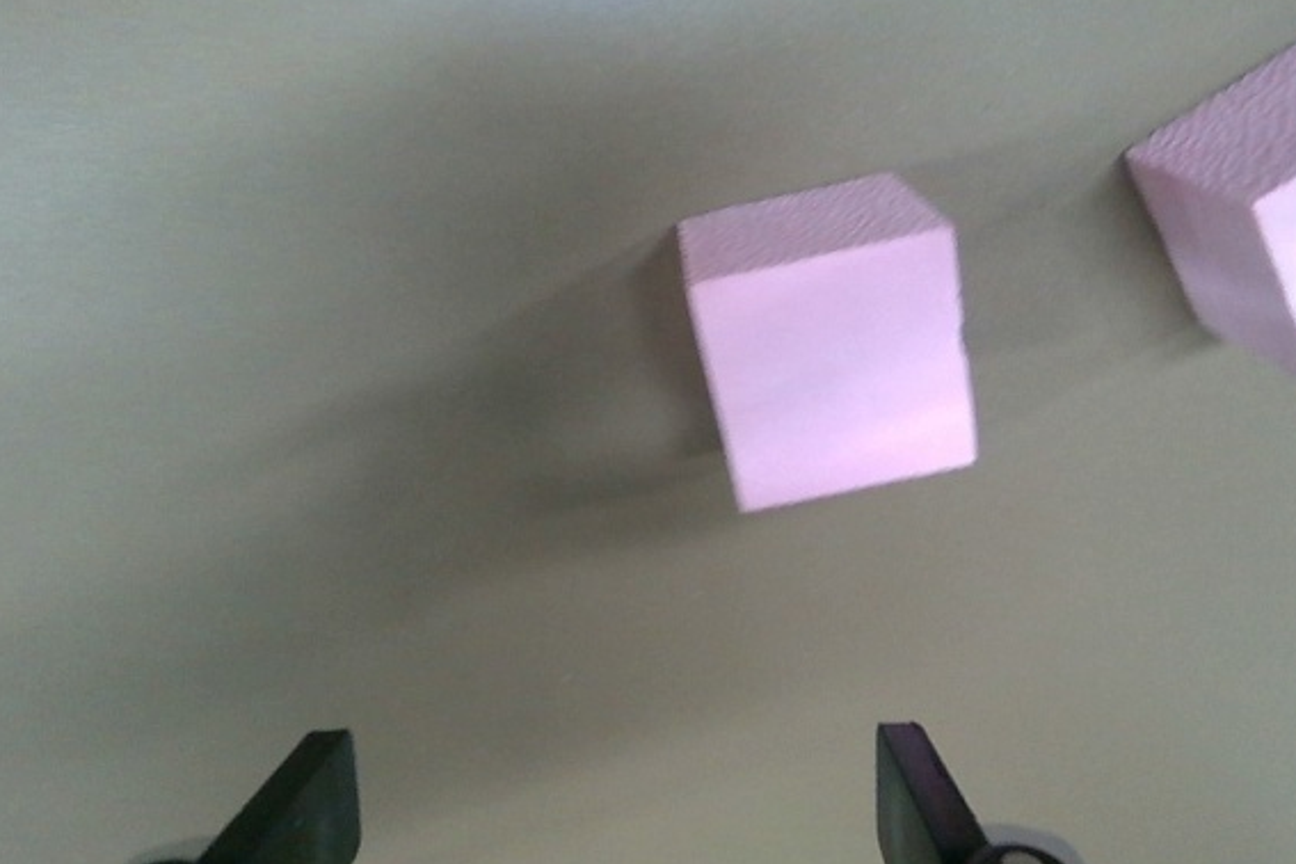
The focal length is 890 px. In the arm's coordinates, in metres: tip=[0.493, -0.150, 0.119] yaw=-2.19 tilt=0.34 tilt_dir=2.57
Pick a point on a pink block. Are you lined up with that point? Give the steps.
Pink block: pixel (821, 291)
Where the gripper would land: (630, 432)
Offset right in the image ~ 0.046 m
Offset up in the image ~ 0.062 m
Image right, in the arm's axes = (cos(yaw), sin(yaw)) = (cos(-2.19), sin(-2.19)) = (-0.580, -0.814)
Image up, in the arm's axes = (-sin(yaw), cos(yaw)) = (0.814, -0.580)
Move = offset right * image right + offset up * image up = 0.046 * (-0.580, -0.814) + 0.062 * (0.814, -0.580) = (0.024, -0.073) m
Goal = tip + move = (0.493, -0.150) + (0.024, -0.073) = (0.517, -0.223) m
Distance to move = sqrt(0.024**2 + (-0.073)**2) = 0.077 m
Lined up (within 0.02 m)? 0.077 >= 0.02, so no
